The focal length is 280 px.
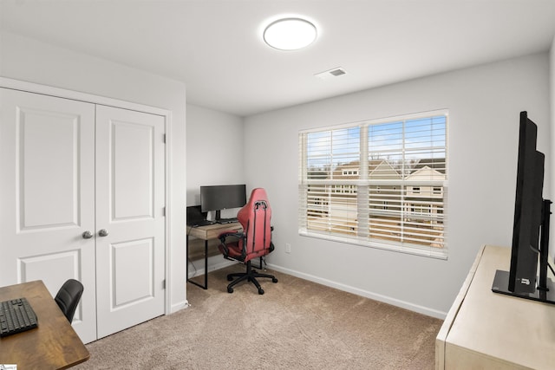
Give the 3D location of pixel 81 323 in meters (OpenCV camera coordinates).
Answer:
(-1.60, 1.13, 2.28)

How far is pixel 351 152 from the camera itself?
3410mm

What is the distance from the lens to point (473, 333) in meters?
1.02

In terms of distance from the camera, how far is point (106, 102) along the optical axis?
238 cm

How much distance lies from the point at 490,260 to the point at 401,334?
1.02 metres

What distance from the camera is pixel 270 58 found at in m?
2.36

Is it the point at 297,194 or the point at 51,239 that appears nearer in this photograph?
the point at 51,239

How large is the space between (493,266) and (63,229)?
10.2 feet

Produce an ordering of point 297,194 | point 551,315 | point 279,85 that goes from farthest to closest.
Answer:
1. point 297,194
2. point 279,85
3. point 551,315

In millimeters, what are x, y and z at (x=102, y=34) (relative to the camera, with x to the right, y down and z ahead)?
(-1237, -1068, 1974)

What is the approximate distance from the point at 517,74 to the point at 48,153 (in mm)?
3792

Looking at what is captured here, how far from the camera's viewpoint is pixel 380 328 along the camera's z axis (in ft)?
8.39

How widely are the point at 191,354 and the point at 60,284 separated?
1.16 metres

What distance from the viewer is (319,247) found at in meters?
3.67

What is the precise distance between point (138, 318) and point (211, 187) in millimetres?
1793

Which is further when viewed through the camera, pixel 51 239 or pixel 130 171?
pixel 130 171

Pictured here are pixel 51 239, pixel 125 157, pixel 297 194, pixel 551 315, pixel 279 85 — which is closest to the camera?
pixel 551 315

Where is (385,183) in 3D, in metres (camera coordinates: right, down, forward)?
(1.22, -0.02, 3.14)

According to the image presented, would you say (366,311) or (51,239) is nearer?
(51,239)

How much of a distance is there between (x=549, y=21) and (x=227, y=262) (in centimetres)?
433

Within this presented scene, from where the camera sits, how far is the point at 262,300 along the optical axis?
10.4 feet

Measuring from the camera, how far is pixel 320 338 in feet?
7.94

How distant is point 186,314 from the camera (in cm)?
284
